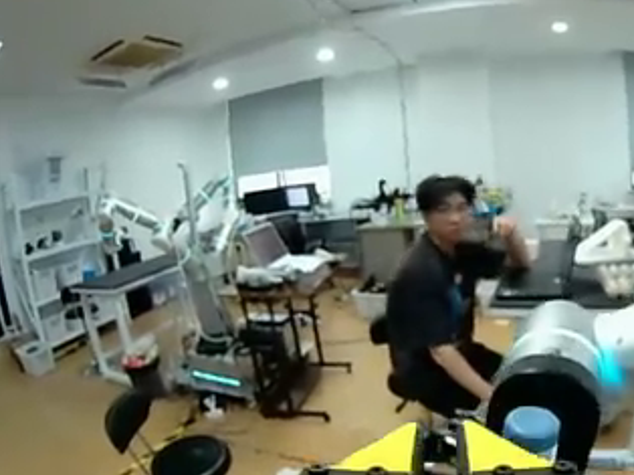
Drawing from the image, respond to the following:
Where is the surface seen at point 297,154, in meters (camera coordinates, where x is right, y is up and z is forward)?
(-0.286, 1.107, 5.743)

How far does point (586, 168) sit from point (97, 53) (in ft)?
16.908

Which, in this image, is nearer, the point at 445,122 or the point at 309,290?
the point at 309,290

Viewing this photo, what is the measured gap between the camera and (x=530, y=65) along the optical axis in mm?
4191

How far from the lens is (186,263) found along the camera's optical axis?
2.637 metres

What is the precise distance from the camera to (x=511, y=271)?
5.242 ft

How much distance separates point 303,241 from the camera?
496.4 cm

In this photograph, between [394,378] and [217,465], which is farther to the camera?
[394,378]

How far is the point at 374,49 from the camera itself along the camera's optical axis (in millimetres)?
4175

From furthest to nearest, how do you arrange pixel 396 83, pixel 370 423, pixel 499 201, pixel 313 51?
pixel 396 83 → pixel 313 51 → pixel 499 201 → pixel 370 423

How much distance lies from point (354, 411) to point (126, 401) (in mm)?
1252

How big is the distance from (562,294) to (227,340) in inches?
76.57

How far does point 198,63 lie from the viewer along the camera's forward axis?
3996mm

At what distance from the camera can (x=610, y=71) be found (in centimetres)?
376.6

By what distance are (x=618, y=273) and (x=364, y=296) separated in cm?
230.5

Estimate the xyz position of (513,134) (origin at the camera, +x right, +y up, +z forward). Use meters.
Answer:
(2.180, 1.215, 4.416)

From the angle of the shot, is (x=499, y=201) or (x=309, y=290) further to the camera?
(x=499, y=201)

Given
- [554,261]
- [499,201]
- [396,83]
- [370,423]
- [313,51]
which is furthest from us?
[396,83]

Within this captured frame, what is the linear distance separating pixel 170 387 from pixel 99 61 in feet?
9.372

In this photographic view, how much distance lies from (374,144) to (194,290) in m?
3.302

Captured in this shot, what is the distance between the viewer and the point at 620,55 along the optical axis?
3.666 m

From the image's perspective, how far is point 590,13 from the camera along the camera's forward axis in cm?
271.8

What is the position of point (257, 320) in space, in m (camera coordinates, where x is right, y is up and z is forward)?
(-0.406, -0.532, 2.785)
